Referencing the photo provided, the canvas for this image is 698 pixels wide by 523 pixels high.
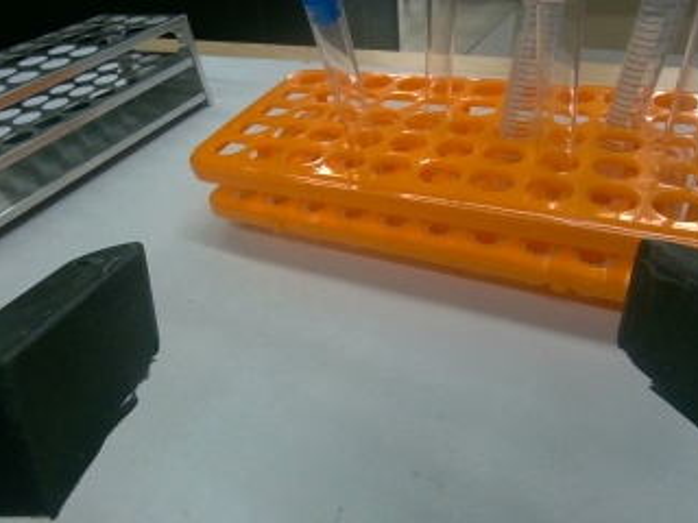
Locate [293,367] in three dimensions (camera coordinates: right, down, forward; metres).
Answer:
(-0.023, 0.044, 0.196)

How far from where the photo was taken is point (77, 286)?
0.231 ft

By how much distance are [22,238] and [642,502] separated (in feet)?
1.11

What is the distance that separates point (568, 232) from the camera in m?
0.17

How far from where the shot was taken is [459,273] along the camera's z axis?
22.4 centimetres

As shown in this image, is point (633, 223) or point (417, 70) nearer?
point (633, 223)

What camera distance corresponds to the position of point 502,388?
0.575 ft

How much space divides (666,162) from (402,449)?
0.15 m

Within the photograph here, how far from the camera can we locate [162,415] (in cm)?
18.6

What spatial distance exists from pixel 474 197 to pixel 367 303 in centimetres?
6.8

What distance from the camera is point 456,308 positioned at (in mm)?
208

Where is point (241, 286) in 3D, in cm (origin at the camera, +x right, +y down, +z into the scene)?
(-5.4, 1.2, 23.7)

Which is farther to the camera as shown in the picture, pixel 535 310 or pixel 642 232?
pixel 535 310

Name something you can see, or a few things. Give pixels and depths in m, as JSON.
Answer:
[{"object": "orange rack", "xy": [480, 173], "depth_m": 0.200}]

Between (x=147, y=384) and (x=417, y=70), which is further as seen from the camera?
(x=417, y=70)

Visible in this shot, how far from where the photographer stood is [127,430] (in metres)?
0.18

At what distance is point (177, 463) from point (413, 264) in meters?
0.13

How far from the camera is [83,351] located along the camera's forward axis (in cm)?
6.9
